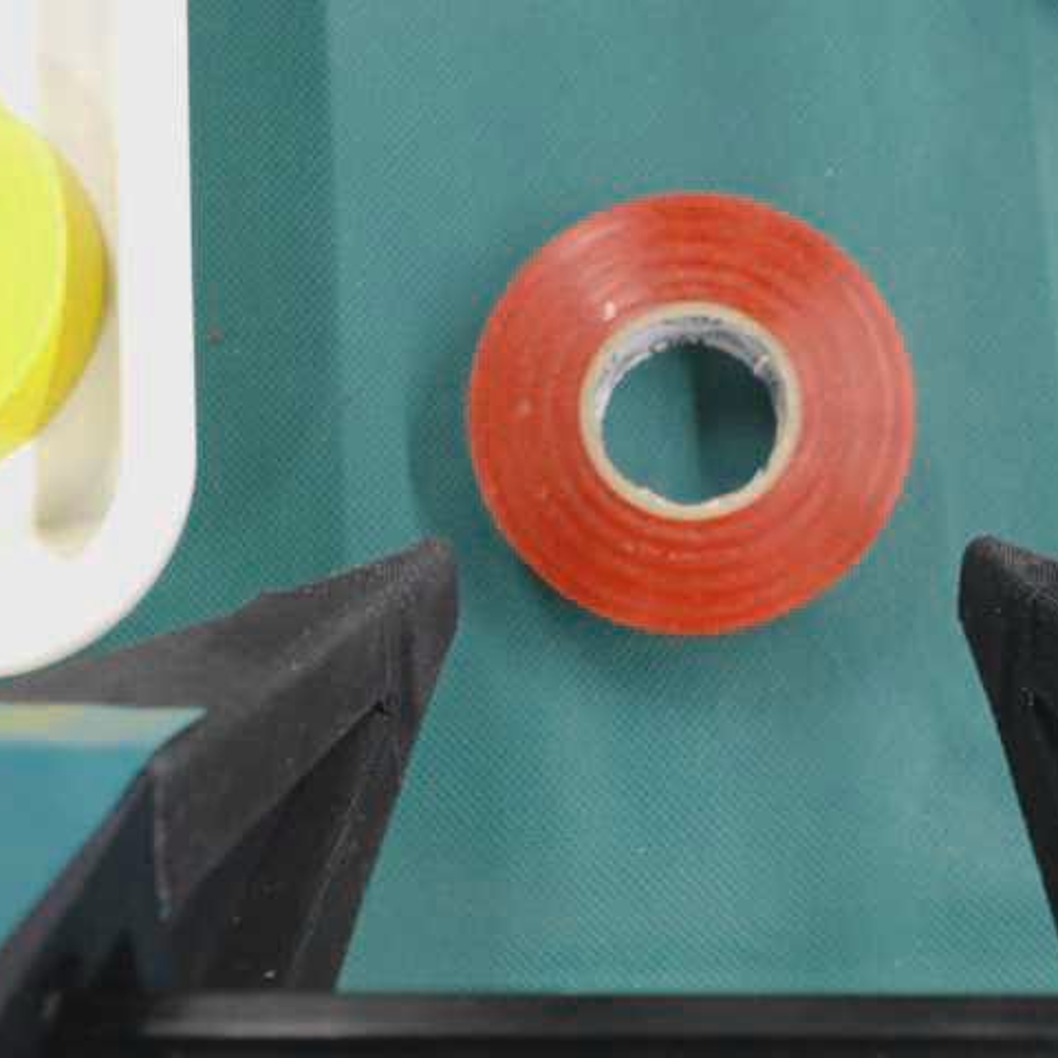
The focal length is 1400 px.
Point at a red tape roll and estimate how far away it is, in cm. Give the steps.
Pixel: (724, 274)
Endpoints: (470, 414), (915, 414)
Size in the image = 915 - 470 = 445 px
Physical size: about 7.4 cm
Depth = focal length * physical size / size in the image = 1400 * 7.4 / 445 = 23.3 cm
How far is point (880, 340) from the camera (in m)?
0.23
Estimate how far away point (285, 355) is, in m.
0.25
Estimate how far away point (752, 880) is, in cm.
23.9
